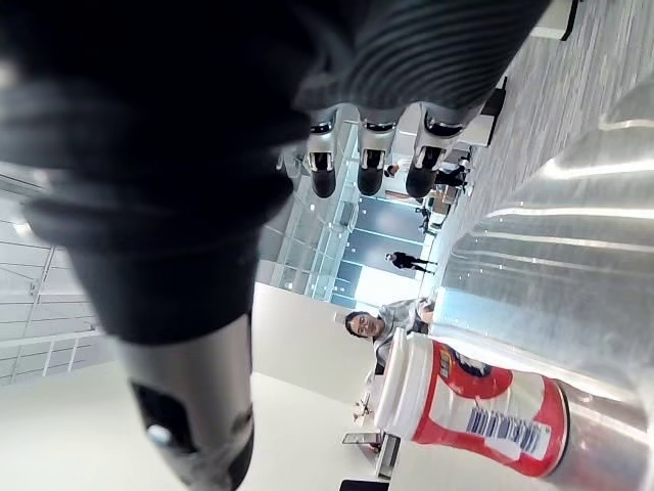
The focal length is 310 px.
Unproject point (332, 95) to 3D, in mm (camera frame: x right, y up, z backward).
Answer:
(4, 42, -80)

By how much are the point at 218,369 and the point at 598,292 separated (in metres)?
0.26

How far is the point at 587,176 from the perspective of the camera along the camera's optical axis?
0.906 ft

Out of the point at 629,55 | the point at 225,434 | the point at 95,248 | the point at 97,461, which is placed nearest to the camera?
the point at 95,248

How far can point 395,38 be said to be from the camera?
0.07m

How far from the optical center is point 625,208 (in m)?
0.20

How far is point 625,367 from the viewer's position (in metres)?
0.16

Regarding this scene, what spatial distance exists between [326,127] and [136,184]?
5.56 inches

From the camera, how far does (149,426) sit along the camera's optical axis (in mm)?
68

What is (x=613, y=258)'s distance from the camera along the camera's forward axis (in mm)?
202

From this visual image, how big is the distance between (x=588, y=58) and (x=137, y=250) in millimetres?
1941

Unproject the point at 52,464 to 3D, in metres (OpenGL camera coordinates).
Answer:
(-1.554, -1.219, -1.779)

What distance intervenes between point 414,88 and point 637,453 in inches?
7.30

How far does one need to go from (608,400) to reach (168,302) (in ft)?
0.69

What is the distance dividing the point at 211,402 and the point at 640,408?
193 mm

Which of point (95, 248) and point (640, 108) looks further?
point (640, 108)

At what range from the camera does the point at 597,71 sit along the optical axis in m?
1.18

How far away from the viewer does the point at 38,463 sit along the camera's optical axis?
1755 mm

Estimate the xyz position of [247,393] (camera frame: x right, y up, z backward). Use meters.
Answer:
(-0.017, -0.034, -0.077)

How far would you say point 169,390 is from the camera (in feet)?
0.21

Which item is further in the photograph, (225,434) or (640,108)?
(640,108)

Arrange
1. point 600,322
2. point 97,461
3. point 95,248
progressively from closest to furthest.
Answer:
point 95,248 → point 600,322 → point 97,461
